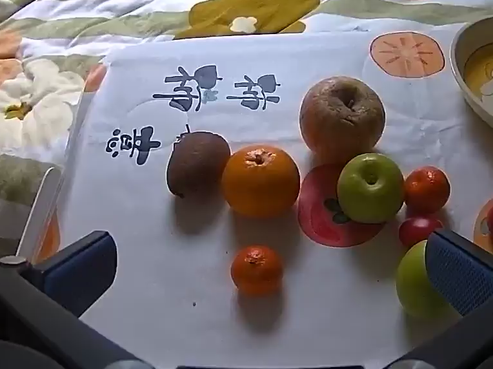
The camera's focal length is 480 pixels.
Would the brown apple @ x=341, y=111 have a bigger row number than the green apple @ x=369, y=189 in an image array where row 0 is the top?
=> No
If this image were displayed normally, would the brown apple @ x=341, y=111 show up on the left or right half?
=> Right
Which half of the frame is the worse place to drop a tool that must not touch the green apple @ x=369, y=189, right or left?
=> Right
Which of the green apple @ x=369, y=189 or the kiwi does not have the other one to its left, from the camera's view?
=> The kiwi
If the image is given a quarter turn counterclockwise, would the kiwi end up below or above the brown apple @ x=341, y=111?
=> Below
